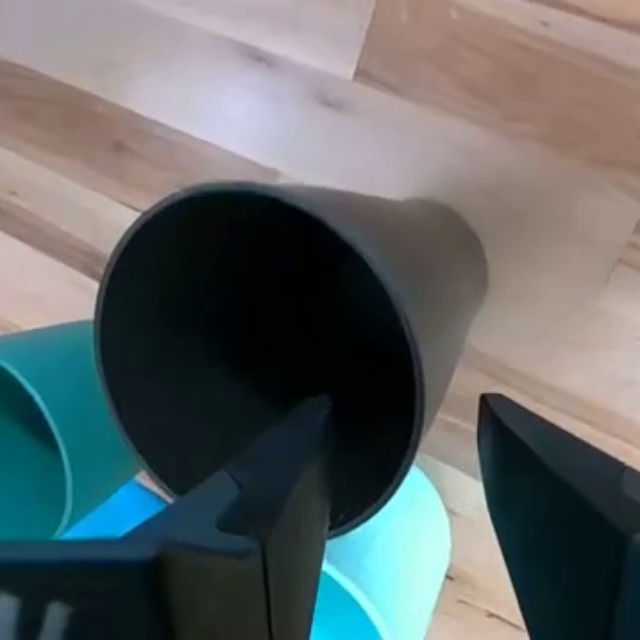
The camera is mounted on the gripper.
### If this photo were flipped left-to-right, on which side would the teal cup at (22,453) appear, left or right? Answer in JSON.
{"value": "right"}

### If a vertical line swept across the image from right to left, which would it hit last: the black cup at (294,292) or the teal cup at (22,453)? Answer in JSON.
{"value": "the teal cup"}

